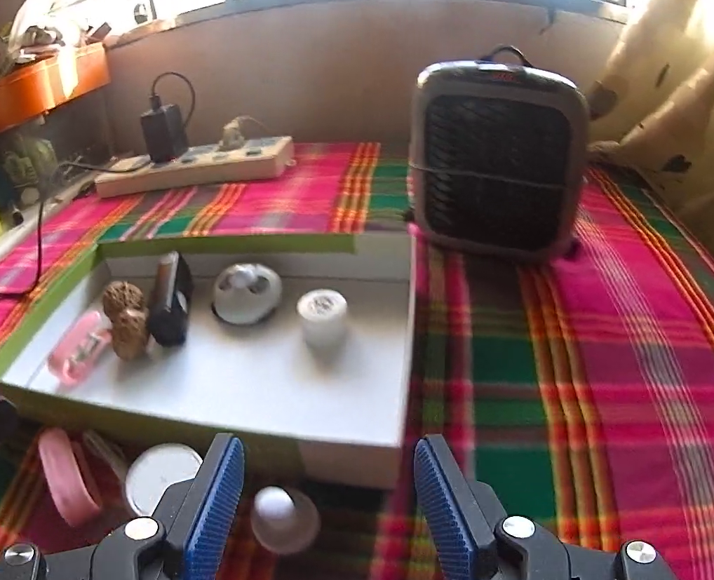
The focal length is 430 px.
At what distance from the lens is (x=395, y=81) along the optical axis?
0.535 meters

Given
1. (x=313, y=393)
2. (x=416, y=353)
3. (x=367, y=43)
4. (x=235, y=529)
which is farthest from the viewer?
(x=367, y=43)

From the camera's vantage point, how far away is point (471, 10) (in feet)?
1.494

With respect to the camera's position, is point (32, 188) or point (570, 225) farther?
point (32, 188)

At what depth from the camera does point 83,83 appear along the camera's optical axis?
505mm

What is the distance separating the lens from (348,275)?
0.906 feet

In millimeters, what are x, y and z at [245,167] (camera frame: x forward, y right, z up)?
(446, -119, 135)

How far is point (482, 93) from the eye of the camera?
23.5 centimetres

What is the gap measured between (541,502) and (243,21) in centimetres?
64.8

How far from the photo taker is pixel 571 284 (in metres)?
0.273

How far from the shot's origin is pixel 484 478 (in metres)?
0.166

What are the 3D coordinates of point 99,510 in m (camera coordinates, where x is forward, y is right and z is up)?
(0.145, -0.111, -0.094)

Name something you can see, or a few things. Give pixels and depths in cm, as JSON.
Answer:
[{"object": "cloth", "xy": [644, 392], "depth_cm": 19.4}, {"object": "small white ball", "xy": [276, 504], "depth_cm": 13.0}]

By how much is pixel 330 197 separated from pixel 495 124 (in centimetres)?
18.9

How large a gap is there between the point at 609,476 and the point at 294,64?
593 millimetres

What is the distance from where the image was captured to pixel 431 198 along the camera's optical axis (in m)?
0.285

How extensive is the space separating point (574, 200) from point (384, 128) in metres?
0.379
